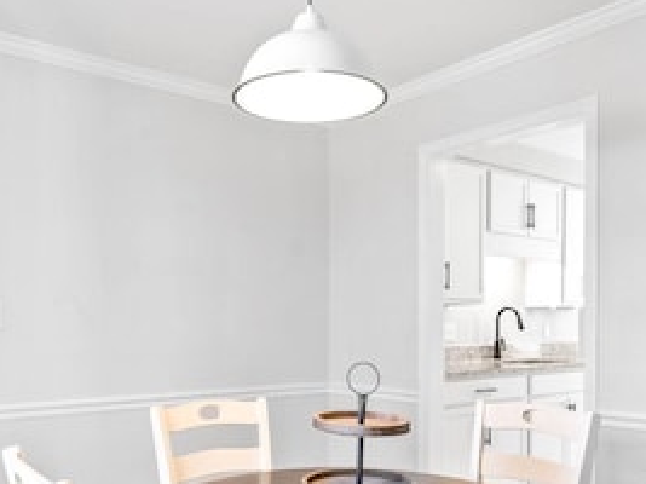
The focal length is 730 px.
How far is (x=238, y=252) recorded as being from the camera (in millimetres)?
3719

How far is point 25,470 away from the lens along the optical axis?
47.5 inches

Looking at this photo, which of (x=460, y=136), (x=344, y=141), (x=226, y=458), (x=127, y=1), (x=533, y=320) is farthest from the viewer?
(x=533, y=320)

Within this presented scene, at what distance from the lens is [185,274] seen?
352 cm

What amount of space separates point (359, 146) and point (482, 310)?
5.69 feet

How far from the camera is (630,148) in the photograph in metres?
2.76

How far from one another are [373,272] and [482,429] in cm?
162

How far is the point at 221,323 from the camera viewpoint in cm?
362

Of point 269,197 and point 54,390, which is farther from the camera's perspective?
point 269,197

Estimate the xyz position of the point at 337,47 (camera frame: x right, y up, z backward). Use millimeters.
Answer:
(30, 429, -1689)

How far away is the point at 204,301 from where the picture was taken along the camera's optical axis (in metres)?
3.58

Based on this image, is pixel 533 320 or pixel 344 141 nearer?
pixel 344 141

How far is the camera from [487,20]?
2.96 meters

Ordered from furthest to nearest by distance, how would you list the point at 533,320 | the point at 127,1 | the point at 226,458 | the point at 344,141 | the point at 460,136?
the point at 533,320, the point at 344,141, the point at 460,136, the point at 127,1, the point at 226,458

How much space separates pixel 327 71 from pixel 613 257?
5.31 ft

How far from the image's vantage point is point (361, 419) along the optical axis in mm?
1628

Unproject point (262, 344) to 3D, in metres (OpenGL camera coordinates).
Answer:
(-0.32, -0.54, -3.75)

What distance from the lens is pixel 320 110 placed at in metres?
2.04

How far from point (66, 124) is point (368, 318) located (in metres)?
1.74

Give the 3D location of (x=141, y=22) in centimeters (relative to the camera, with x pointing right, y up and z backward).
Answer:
(-72, 85, -295)

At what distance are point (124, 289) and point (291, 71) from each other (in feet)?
6.46

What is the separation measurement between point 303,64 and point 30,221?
188 cm
